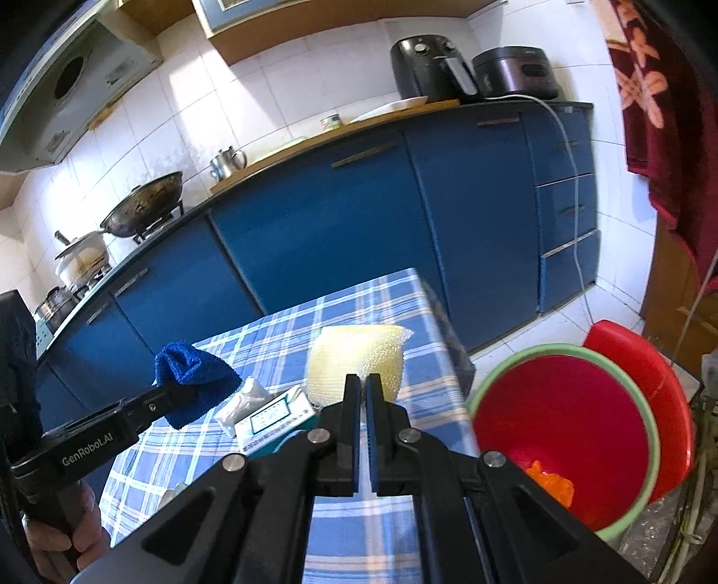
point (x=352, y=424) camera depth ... 8.8 centimeters
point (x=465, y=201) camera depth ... 62.4 centimeters
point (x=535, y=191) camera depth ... 64.2 centimeters
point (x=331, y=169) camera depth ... 52.6 centimeters
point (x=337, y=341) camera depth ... 14.9 centimeters
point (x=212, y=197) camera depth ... 47.6 centimeters
